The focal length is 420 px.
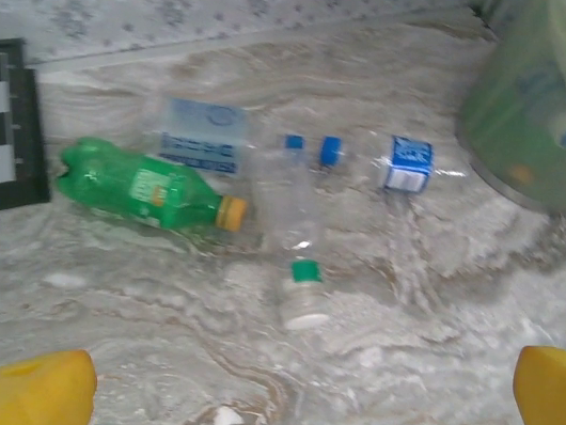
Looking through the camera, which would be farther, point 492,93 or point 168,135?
point 492,93

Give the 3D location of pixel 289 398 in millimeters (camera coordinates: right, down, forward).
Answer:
(6, 152, 340)

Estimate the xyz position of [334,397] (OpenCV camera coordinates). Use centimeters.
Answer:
(4.3, 15.5, 34.6)

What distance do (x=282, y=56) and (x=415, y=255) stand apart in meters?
0.314

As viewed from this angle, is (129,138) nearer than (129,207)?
No

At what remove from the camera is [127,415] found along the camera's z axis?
0.318 metres

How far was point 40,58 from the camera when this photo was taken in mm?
487

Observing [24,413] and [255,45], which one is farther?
[255,45]

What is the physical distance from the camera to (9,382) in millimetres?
75

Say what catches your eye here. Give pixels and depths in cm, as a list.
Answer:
- loose bottles [201,140]: 39.7 cm
- bin [537,108]: 40.3 cm

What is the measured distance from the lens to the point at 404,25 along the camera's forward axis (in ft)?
2.094

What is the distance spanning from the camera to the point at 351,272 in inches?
16.05

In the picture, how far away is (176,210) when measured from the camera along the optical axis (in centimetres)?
36.5

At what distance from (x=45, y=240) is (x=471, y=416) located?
40.5 centimetres

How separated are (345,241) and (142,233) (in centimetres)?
19.7

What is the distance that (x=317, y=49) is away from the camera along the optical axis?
573 millimetres

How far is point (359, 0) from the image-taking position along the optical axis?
0.625m

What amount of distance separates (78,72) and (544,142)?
514 millimetres
